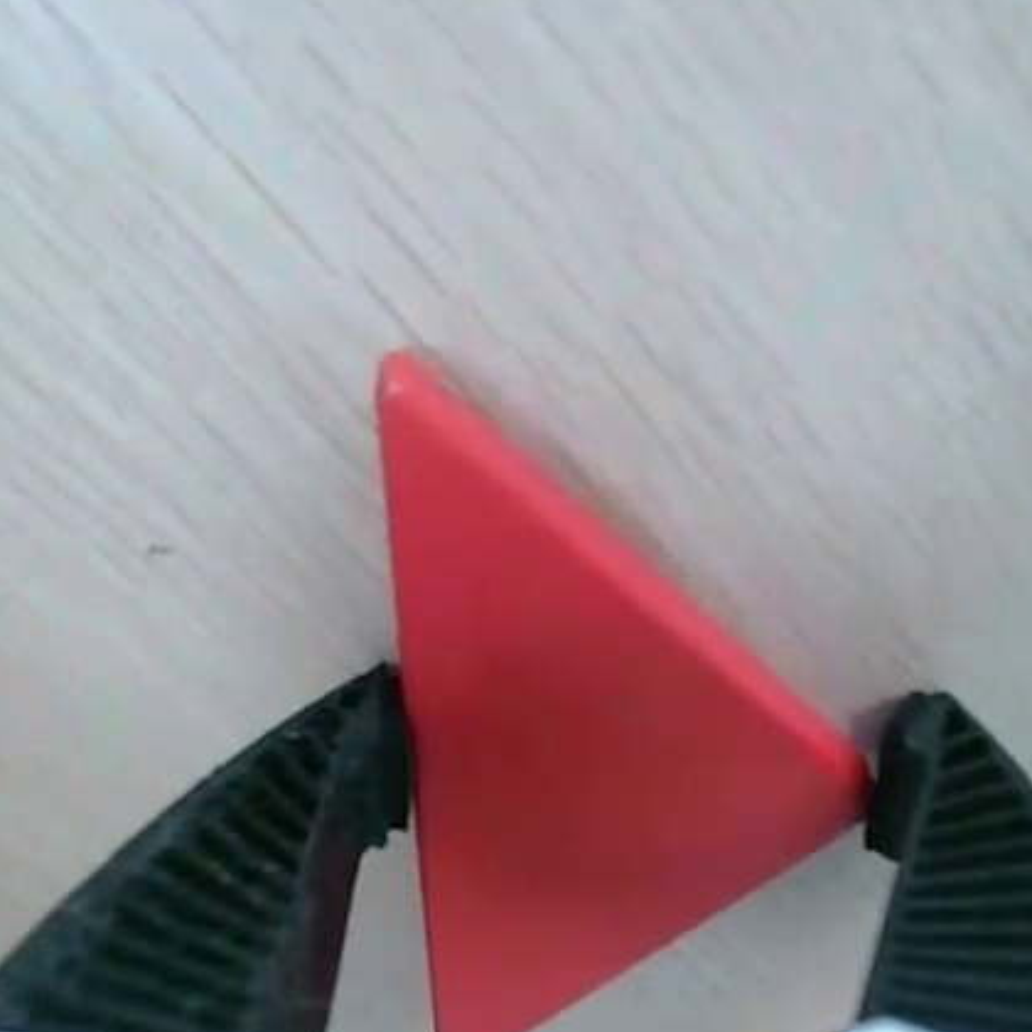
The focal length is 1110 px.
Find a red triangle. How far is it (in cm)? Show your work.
Position in the image: (617, 775)
Endpoints: (410, 716), (780, 681)
Span in the image = sqrt((780 - 410)^2 + (716 - 681)^2) = 372 px
True span ≈ 3.7 cm
Depth = focal length * true span / span in the image = 1110 * 3.7 / 372 = 11.0 cm
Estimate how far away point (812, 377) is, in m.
0.100
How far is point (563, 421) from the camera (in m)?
0.103
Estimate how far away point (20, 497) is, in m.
0.108
